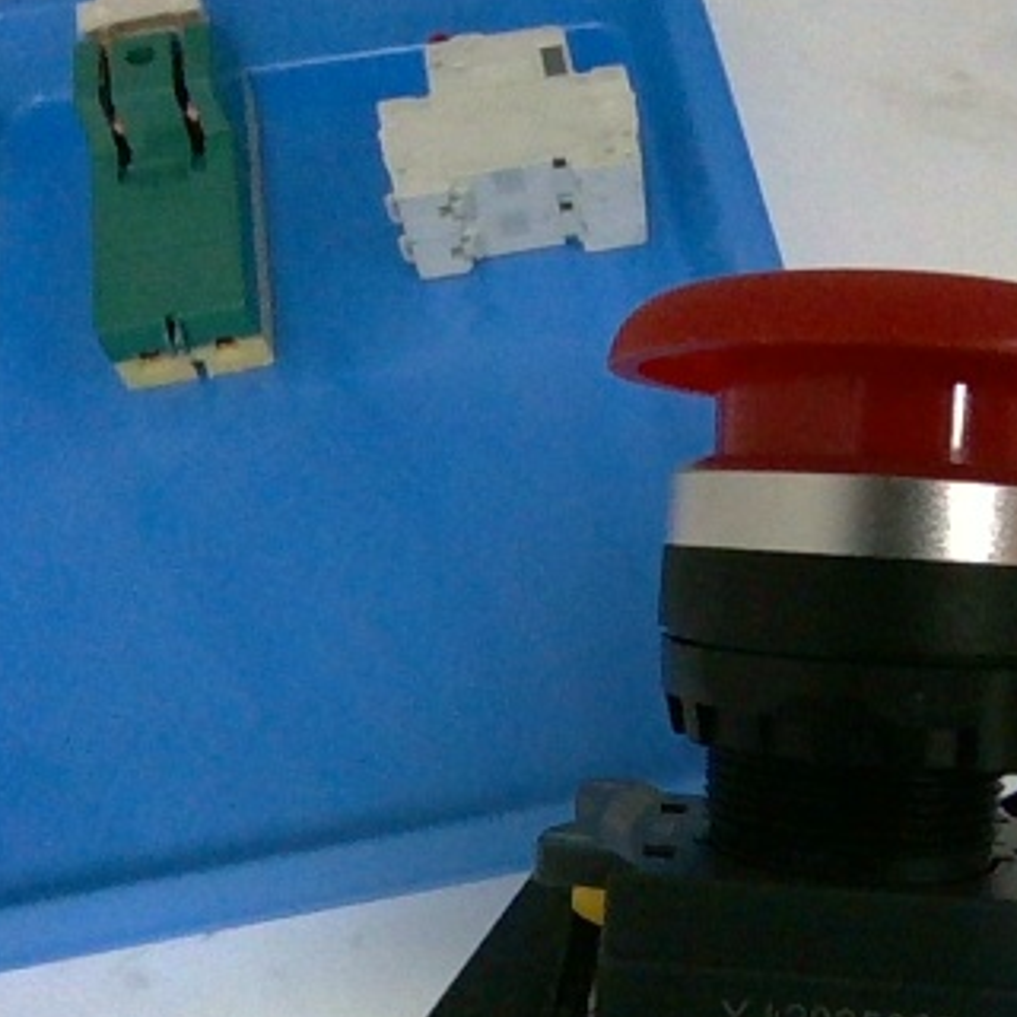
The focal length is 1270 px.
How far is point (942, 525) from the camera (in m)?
0.08
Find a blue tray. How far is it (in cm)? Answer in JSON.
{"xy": [274, 643], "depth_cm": 33.2}
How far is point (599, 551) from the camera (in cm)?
34.2
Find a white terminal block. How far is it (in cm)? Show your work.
Position in the image: (516, 160)
Endpoints: (389, 165), (637, 125)
Size in the image = sqrt((637 - 389)^2 + (165 - 125)^2) = 251 px
Actual size: about 7.3 cm
Depth = focal length * actual size / size in the image = 1270 * 7.3 / 251 = 36.9 cm
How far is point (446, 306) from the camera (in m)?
0.39
